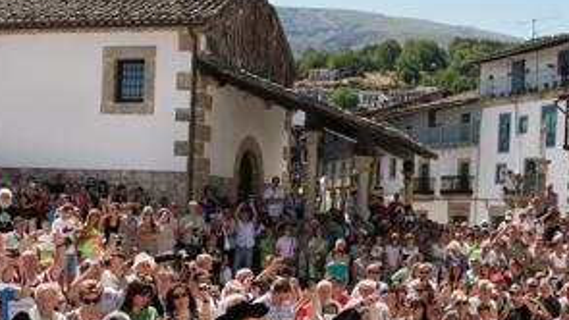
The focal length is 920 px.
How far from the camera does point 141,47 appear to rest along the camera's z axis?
19.5 metres

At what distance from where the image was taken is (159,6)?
19770 mm

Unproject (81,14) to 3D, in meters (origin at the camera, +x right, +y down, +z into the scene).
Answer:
(-4.33, -3.11, 19.91)

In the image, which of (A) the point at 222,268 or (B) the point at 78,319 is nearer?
(B) the point at 78,319

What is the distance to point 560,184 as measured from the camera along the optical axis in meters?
44.1

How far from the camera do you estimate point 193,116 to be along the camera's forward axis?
19159mm

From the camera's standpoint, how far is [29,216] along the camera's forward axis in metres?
16.5

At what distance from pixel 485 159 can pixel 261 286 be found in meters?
38.2

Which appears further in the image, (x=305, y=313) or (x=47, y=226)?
(x=47, y=226)

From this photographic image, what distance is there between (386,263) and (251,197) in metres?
4.38

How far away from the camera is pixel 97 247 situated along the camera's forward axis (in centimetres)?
1306

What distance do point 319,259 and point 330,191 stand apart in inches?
556

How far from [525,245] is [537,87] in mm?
28008

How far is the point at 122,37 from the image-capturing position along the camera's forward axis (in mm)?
19633

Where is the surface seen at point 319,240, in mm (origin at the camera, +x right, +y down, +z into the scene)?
(655, 1507, 17188)

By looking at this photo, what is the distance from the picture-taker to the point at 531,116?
4589 centimetres

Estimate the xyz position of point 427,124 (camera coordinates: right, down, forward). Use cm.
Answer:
(835, -208, 5352)

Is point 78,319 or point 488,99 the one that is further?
point 488,99

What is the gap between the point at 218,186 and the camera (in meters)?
20.3

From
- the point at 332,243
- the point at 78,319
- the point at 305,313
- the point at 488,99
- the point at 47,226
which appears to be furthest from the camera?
the point at 488,99

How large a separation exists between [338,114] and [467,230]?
4.40m

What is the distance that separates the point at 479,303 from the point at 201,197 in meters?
9.26

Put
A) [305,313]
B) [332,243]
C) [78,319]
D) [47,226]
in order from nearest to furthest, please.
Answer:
[78,319]
[305,313]
[47,226]
[332,243]
